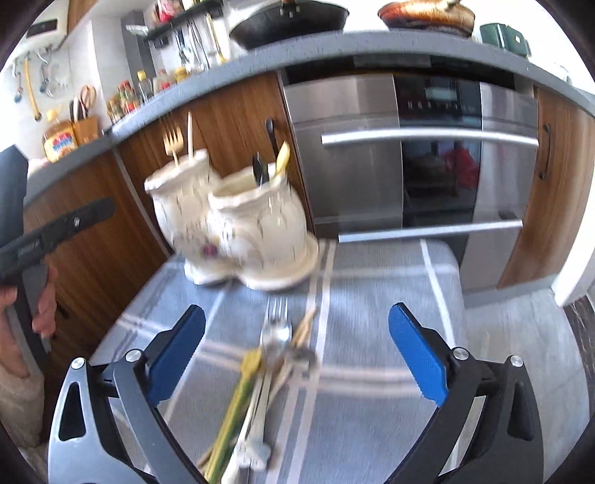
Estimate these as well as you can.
### The steel oven located at [428, 156] is how far from the camera? Measure in inches.
14.6 inches.

### distance camera the surface at [324, 123]
Measure in inches.
14.7 inches.

### Compare the depth of the gold fork located at [172, 143] and the table located at [366, 310]. Which is farther?
The gold fork.

### Is the surface at [314, 204] at a shallower depth than the cream ceramic holder located at [234, 223]? True or false?
False.

### quick q: the surface at [198, 147] under 8 inches from the cam? True or false?
False.

